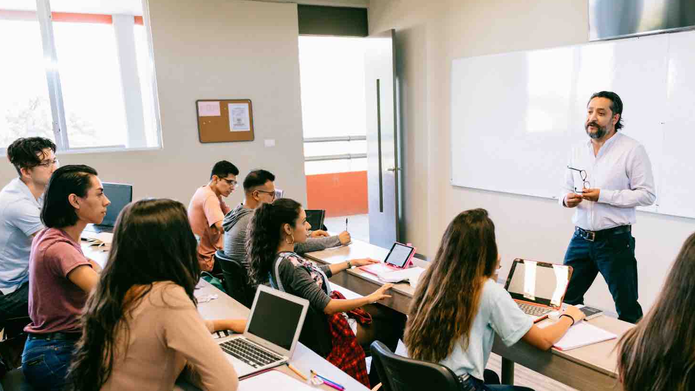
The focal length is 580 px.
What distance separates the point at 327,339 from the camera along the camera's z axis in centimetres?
249

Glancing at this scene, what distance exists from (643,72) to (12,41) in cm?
532

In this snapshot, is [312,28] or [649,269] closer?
[649,269]

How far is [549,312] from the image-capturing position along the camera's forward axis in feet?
7.20

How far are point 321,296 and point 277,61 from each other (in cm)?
441

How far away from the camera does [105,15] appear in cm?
603

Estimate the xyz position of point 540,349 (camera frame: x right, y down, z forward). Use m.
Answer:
(0.65, 0.52, 1.92)

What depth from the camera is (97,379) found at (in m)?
1.47

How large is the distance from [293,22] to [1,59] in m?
2.76

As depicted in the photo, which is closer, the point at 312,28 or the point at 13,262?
the point at 13,262

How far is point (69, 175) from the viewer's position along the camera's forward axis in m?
2.27

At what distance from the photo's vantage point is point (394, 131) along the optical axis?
20.7 feet

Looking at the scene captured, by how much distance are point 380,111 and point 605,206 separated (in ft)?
12.2

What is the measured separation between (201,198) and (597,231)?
2498 millimetres

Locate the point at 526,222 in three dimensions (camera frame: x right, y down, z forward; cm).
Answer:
(155, 24, 494)

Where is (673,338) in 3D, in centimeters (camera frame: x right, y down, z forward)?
(73, 32, 126)

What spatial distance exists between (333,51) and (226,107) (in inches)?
128

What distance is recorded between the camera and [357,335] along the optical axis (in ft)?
9.41

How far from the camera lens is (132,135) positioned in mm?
6115

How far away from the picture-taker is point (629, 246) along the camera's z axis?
307 centimetres

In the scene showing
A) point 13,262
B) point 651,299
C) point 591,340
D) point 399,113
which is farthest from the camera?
point 399,113

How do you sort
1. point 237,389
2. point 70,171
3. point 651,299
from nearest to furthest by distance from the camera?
point 237,389 < point 70,171 < point 651,299

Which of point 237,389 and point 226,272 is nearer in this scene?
point 237,389
